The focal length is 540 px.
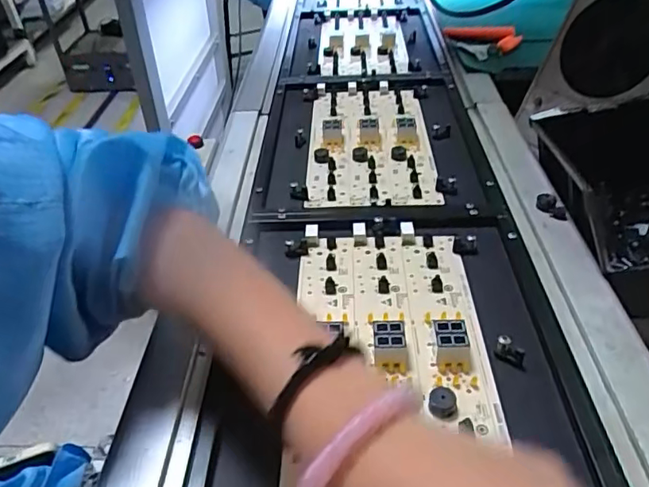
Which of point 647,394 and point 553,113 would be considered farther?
point 553,113

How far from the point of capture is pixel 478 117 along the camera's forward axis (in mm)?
645

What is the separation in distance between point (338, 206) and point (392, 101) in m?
0.237

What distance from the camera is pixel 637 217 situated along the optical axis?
562 millimetres

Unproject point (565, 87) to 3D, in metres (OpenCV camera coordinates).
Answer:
(0.286, -0.184, 0.642)

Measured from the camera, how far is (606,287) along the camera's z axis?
15.77 inches

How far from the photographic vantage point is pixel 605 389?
333 millimetres

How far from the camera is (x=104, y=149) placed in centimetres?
28.6

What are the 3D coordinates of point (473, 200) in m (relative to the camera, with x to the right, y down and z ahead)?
(0.135, -0.039, 0.494)

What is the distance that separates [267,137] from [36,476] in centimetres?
41.2

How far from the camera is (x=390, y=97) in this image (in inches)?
27.57

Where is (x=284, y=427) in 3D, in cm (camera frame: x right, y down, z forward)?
(-1.7, 7.7, 23.0)

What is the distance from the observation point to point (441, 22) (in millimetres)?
862

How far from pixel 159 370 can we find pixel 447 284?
21.8 centimetres

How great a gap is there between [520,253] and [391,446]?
0.910 ft

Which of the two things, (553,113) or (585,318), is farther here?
(553,113)

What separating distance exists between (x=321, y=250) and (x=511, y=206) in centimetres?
18.0

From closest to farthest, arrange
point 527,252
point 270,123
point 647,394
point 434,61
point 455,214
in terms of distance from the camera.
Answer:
1. point 647,394
2. point 527,252
3. point 455,214
4. point 270,123
5. point 434,61

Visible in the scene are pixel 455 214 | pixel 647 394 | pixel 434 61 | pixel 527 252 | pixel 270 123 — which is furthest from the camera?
pixel 434 61

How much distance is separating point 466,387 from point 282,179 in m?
0.276

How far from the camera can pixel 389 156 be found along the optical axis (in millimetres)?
582

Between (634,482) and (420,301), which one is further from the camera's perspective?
(420,301)

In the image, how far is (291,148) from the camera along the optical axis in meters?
0.594
